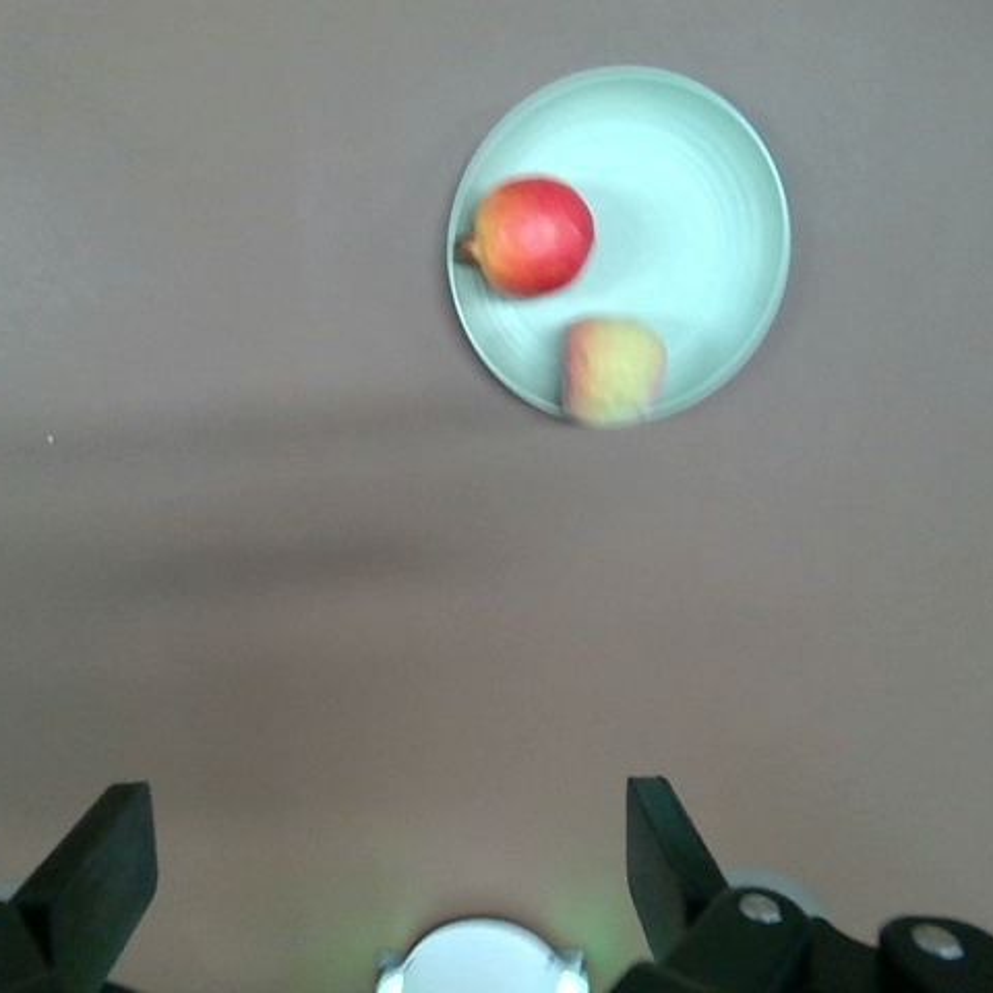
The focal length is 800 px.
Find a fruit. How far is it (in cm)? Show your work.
Position in the image: (532, 236)
Edge pixels: (501, 288), (562, 182)
Span in the image = √((562 − 501)² + (288 − 182)²) = 122 px
Physical span ≈ 7.2 cm
Distance = focal length × physical span / span in the image = 800 × 7.2 / 122 = 47.2 cm
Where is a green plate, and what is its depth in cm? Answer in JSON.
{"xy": [671, 166], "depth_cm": 53.5}
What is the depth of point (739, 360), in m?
0.55
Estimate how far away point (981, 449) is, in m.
0.57
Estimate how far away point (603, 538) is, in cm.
60.8
